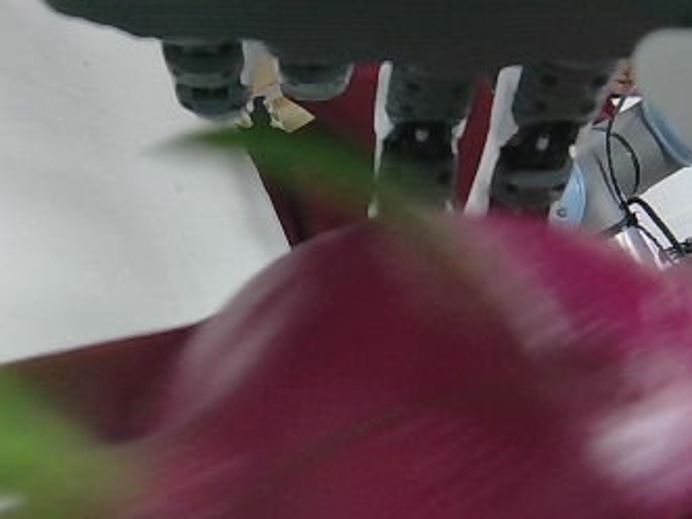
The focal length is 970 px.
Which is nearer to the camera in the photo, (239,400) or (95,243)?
(239,400)

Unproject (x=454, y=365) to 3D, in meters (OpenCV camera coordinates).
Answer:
(0.011, 0.011, 0.102)

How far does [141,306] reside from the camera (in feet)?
2.65

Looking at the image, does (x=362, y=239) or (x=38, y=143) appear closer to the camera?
(x=362, y=239)

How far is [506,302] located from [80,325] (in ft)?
2.03

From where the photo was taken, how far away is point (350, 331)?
0.341 feet

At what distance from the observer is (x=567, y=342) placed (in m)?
0.10

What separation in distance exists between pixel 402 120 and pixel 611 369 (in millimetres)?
77

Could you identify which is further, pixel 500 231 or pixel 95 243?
pixel 95 243

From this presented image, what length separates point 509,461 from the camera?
95 millimetres

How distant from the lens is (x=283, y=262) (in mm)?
118

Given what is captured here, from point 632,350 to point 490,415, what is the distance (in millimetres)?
17

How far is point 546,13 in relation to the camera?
0.307 ft

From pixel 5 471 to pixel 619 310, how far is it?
0.219 feet

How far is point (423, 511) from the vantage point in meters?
0.09

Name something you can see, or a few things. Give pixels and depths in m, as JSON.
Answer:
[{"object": "fruit", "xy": [486, 513], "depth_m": 0.093}]

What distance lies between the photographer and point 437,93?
15.3 centimetres

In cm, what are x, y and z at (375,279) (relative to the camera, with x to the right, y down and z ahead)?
(0.3, 0.2, 10.8)
